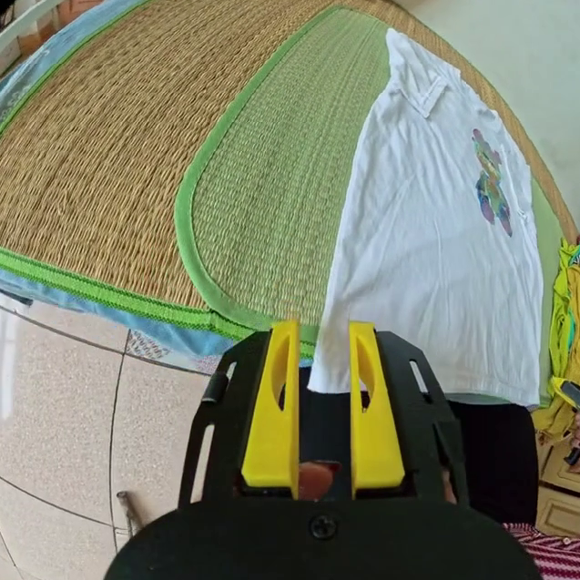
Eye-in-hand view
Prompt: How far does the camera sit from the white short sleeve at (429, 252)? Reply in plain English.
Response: 30.5 centimeters from the camera.

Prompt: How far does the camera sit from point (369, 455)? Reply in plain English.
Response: 5.7 centimeters from the camera.

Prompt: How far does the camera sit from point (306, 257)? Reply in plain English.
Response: 24.9 centimeters from the camera.

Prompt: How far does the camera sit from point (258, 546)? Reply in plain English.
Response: 3.5 centimeters from the camera.

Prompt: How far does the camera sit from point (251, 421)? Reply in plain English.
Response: 7.1 centimeters from the camera.

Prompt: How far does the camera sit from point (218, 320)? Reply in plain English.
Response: 21.0 centimeters from the camera.

